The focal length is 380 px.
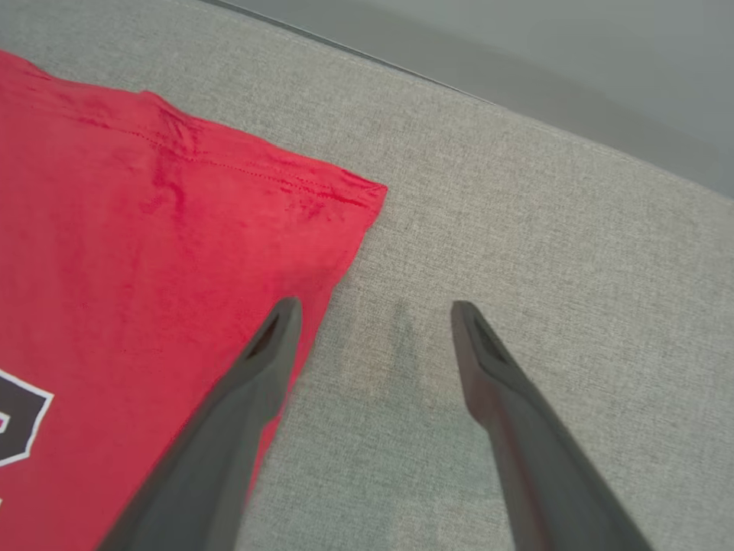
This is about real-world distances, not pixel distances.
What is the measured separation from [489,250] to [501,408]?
0.445ft

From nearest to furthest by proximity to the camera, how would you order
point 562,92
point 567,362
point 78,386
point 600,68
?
point 78,386 → point 567,362 → point 600,68 → point 562,92

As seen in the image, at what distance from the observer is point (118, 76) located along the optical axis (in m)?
0.189

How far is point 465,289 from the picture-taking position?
0.632ft

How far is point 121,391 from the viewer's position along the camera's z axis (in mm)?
167

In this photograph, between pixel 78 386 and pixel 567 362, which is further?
pixel 567 362

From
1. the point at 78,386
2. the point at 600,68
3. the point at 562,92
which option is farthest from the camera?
the point at 562,92

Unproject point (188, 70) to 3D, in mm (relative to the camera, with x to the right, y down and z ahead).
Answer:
(-95, -109, 195)

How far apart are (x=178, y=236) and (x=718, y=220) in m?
0.306

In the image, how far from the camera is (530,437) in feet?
0.217

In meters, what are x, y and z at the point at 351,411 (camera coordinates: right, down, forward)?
(-0.007, 0.064, 0.178)

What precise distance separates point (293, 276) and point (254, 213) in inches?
1.47

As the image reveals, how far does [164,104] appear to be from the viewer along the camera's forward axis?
0.188 meters

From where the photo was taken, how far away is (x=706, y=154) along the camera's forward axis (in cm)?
42.7

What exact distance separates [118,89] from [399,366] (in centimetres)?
20.0

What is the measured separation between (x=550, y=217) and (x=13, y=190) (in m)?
0.273

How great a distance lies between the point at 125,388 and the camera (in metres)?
0.167

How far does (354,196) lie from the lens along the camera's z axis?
0.624 ft

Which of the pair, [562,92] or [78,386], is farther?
[562,92]

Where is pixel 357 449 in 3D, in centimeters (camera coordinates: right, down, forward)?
(-0.4, 8.2, 17.7)

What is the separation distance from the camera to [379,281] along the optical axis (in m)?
0.188

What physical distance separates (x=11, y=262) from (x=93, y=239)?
3.9 centimetres

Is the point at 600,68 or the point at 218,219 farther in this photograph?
the point at 600,68
